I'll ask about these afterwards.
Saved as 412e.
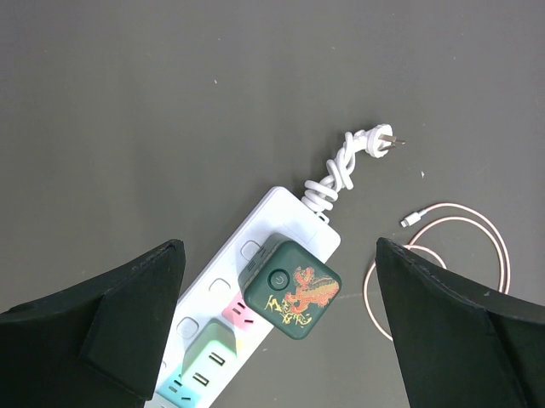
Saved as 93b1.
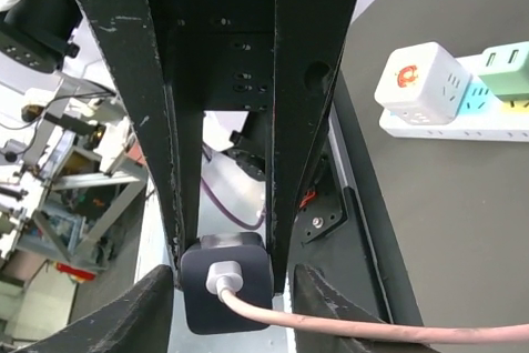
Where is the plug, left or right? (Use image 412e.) Right.
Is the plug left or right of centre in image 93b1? Right.
